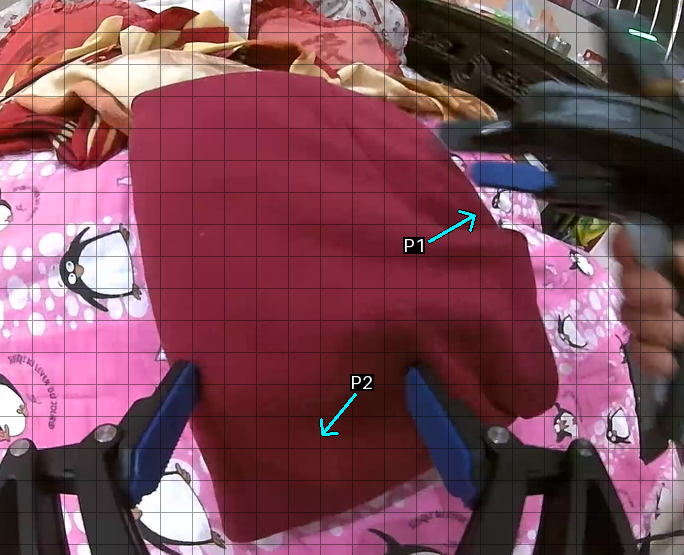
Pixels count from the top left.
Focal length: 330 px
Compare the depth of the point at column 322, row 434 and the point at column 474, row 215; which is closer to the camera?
the point at column 322, row 434
